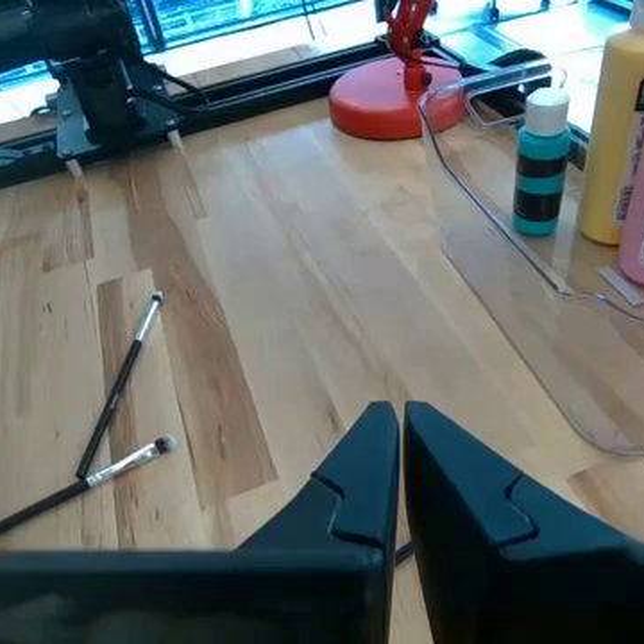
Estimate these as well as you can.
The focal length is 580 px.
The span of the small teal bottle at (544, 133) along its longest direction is four inches.
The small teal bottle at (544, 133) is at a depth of fifteen inches.
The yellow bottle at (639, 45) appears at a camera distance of thirteen inches.
